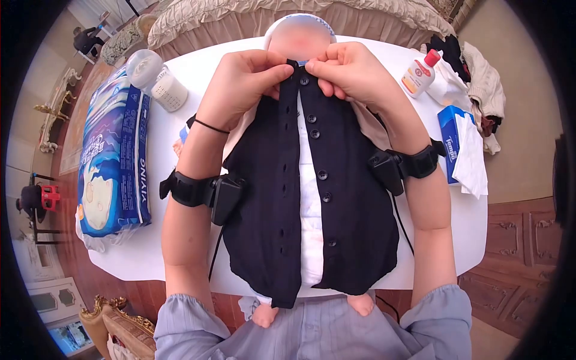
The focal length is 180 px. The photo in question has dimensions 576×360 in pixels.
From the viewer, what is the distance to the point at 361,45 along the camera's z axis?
0.477 feet

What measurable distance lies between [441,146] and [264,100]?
228mm

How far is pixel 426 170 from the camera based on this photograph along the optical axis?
0.571 feet

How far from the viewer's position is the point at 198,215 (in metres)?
0.206

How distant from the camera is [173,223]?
0.611 feet

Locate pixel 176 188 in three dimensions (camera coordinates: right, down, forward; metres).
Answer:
(-0.123, 0.008, 0.175)

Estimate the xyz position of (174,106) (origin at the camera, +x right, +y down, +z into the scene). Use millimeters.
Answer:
(-236, -155, 302)

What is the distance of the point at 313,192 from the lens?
7.52 inches

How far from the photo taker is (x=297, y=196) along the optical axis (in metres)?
0.185

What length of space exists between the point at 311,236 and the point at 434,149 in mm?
173

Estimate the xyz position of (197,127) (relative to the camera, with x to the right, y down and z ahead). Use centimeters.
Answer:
(-8.8, -5.2, 15.7)

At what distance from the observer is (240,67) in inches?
6.19

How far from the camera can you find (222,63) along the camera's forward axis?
0.155m

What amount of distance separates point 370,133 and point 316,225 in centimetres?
15.6

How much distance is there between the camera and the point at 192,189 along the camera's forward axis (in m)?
0.178
